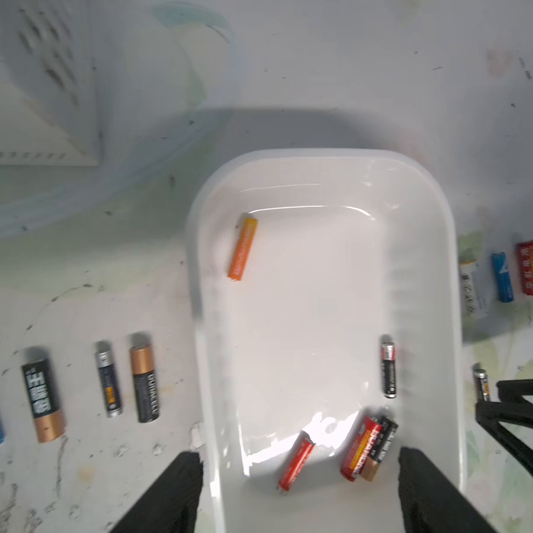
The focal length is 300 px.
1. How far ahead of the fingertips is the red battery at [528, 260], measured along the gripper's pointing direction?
0.199 meters
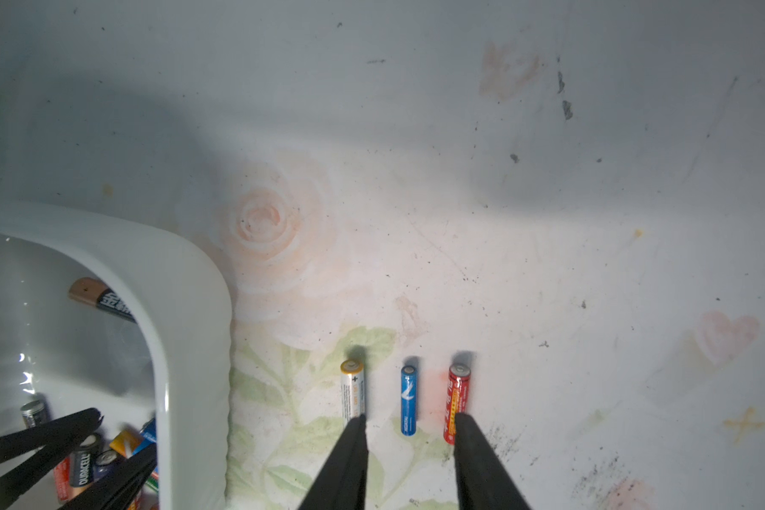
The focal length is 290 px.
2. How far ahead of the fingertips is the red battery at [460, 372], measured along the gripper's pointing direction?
0.068 meters
